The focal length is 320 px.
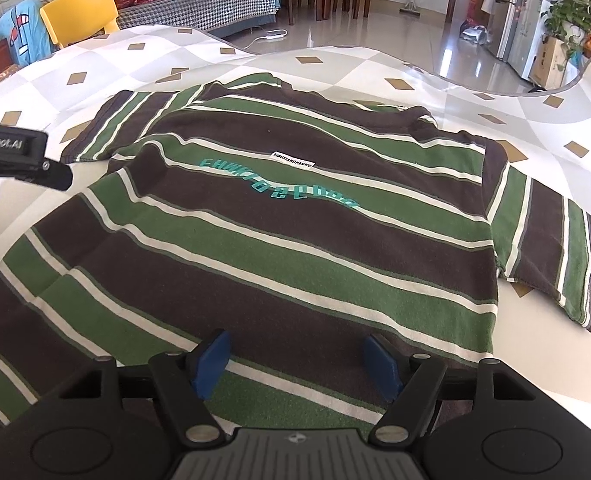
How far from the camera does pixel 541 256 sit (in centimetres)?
20.3

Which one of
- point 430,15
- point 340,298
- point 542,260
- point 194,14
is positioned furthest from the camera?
point 430,15

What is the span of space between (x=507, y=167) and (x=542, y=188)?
1.80 inches

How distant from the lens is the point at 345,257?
0.649 ft

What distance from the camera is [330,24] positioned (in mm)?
2104

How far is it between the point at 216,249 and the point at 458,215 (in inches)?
7.02

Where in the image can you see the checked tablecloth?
(509, 105)

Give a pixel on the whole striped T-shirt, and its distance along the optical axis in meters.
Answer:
(293, 230), 0.214 meters

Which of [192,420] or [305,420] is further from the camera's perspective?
[305,420]

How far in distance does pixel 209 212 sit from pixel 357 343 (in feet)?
0.443

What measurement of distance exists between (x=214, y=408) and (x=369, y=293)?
4.12 inches

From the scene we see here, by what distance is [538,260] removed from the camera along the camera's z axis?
200 millimetres

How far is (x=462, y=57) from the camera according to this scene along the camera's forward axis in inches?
77.35

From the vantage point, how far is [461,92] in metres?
0.575

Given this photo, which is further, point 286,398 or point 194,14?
point 194,14

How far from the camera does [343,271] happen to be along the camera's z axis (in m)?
0.190

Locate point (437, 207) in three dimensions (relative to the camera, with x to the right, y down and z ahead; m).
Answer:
(0.109, -0.026, 0.230)

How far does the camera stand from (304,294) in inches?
7.04

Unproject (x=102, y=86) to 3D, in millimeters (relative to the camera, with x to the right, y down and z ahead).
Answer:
(-434, -359, 575)
